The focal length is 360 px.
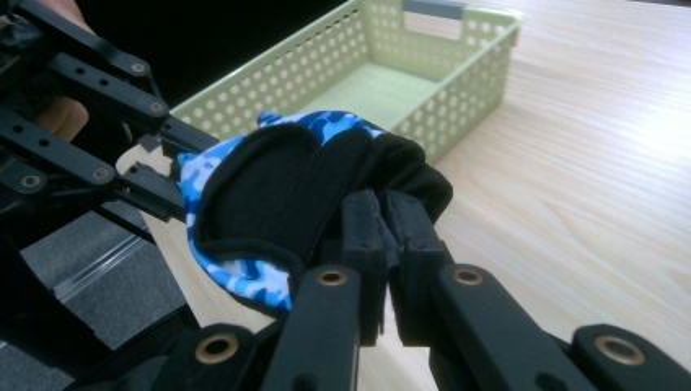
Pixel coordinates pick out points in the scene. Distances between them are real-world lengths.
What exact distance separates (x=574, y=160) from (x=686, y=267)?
0.11 meters

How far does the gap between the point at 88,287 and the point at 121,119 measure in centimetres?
135.9

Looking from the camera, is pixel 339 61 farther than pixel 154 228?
Yes

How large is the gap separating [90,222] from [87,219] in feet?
0.13

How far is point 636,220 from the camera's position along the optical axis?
0.814ft

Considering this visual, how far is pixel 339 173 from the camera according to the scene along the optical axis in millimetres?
104

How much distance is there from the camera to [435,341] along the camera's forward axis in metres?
0.07

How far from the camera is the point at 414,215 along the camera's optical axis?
9.0 cm

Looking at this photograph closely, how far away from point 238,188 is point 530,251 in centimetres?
21.5

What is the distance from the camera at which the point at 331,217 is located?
9.7 centimetres

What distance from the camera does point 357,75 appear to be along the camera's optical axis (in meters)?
0.46

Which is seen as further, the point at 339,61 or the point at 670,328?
the point at 339,61

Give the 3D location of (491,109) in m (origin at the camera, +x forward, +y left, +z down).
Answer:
(0.353, -0.147, -0.085)

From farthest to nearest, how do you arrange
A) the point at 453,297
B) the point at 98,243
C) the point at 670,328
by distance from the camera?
the point at 98,243 → the point at 670,328 → the point at 453,297

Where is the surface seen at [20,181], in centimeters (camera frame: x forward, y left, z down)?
(13.3, 12.3, -0.5)

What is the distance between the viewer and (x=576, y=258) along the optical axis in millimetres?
241

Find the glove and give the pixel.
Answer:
(268, 196)

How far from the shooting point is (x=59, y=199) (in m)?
0.14
